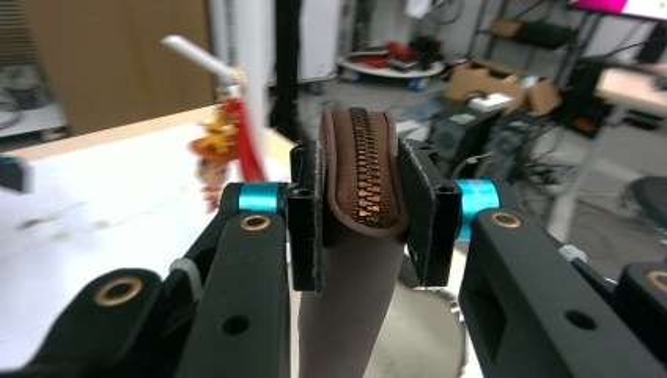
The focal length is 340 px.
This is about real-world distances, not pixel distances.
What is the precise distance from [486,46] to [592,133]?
1.25 meters

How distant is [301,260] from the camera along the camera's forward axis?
87 mm

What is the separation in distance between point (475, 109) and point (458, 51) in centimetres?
188.3

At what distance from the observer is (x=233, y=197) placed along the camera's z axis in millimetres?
89

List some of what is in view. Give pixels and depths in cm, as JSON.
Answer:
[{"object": "pouch", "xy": [362, 196], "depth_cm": 9.9}]

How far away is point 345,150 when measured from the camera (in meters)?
0.11

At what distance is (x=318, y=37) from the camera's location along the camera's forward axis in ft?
8.54

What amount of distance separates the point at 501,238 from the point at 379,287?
0.151 feet

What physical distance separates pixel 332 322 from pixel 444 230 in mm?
53

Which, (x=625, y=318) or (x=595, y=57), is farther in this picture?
(x=595, y=57)

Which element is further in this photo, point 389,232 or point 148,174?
point 148,174

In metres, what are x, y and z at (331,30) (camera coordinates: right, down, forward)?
(-0.014, -1.216, 2.631)

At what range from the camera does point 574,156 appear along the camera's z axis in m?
1.88

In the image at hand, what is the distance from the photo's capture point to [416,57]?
311.5 cm

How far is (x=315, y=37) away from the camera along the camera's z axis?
8.508 ft

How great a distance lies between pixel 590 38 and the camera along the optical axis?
92.83 inches

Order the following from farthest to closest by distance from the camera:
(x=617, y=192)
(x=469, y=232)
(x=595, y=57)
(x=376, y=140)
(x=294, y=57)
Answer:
(x=595, y=57) > (x=617, y=192) > (x=294, y=57) > (x=376, y=140) > (x=469, y=232)

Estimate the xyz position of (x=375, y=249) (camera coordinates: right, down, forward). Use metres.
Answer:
(0.012, 0.017, 0.093)
